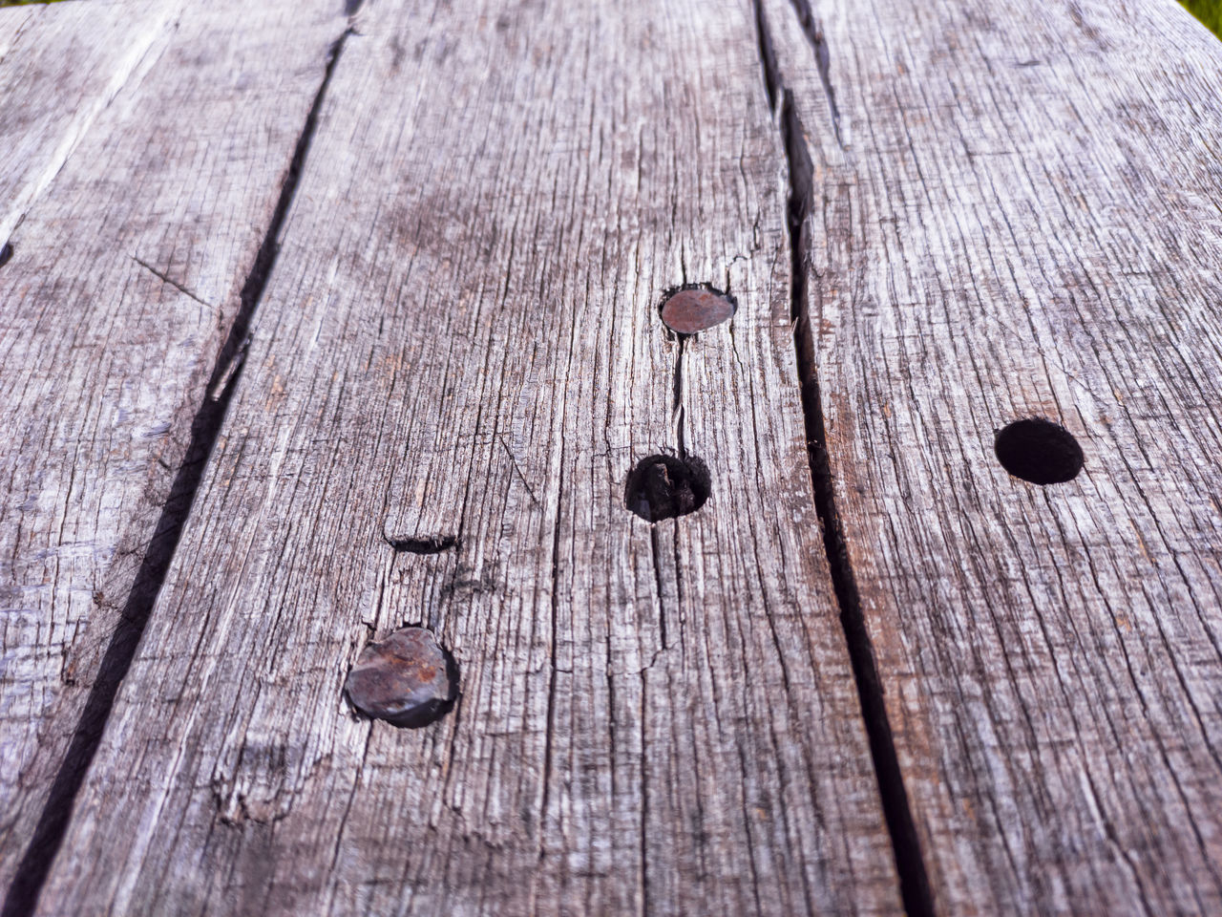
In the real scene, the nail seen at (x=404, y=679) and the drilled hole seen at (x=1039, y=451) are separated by 15 centimeters, point to point.
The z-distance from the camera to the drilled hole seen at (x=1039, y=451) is 24 centimeters.
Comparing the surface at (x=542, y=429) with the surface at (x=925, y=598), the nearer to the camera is the surface at (x=925, y=598).
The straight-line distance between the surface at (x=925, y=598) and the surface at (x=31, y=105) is 31 centimeters.
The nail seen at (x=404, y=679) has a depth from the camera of 21 centimeters.
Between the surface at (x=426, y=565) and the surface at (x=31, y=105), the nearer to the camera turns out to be the surface at (x=426, y=565).
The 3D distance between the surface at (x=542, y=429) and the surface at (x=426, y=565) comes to 4 centimeters.
